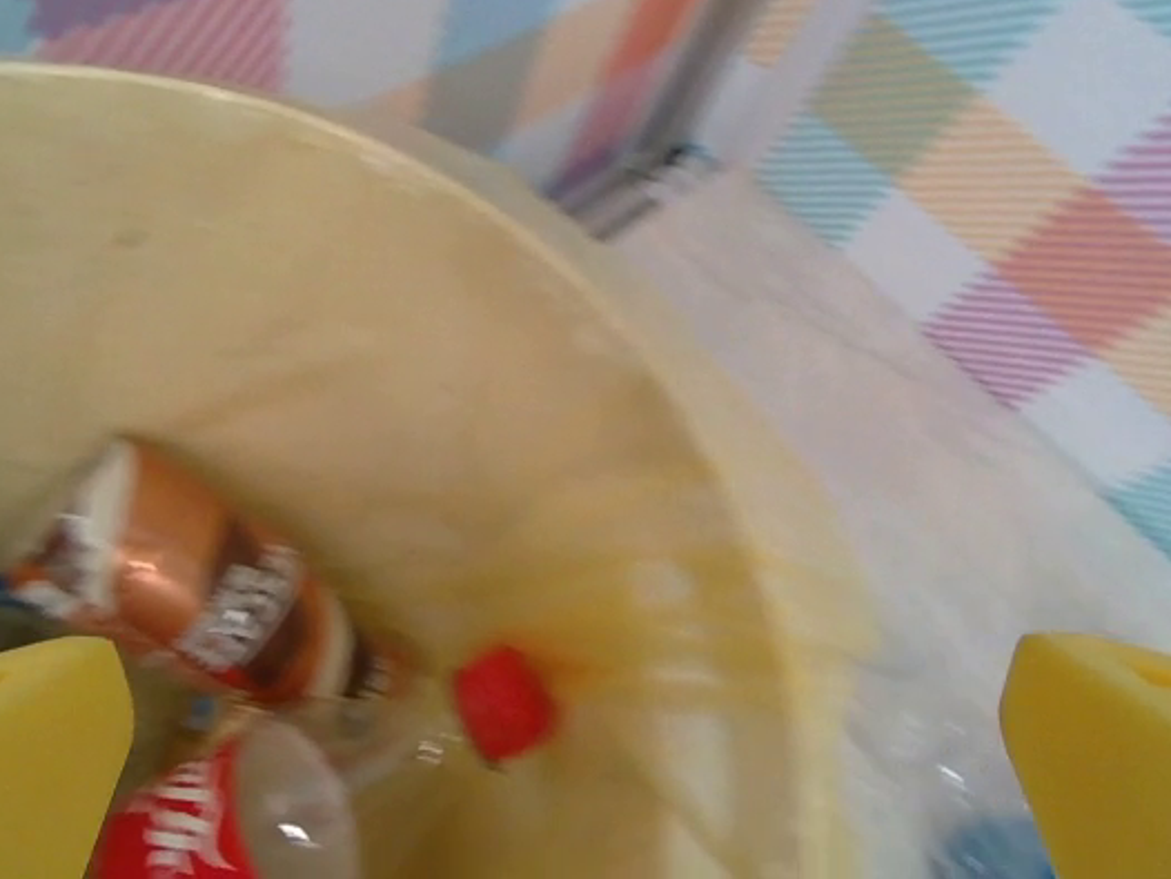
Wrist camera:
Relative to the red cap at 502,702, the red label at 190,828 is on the left in the image.
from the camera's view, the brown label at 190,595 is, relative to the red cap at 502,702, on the left.
